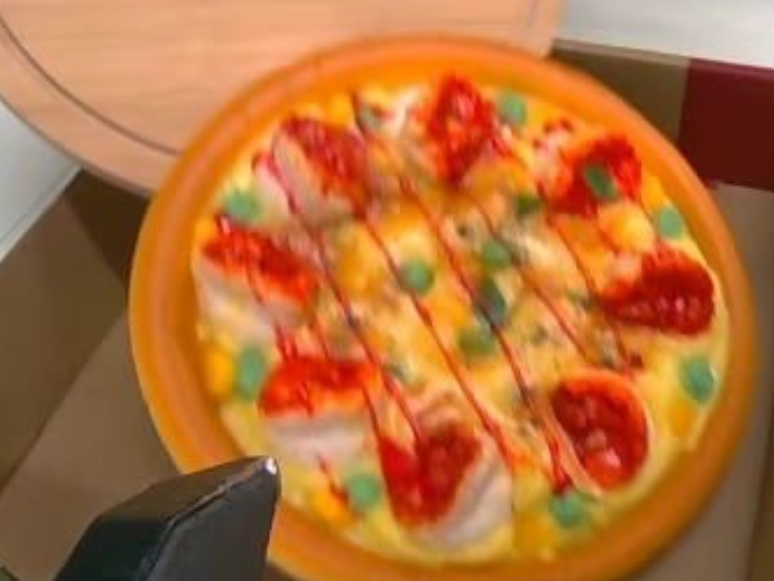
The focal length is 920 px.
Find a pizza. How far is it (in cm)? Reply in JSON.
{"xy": [461, 312], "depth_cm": 25.0}
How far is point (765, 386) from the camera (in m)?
0.279
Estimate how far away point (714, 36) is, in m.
0.392
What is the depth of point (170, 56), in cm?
27.9
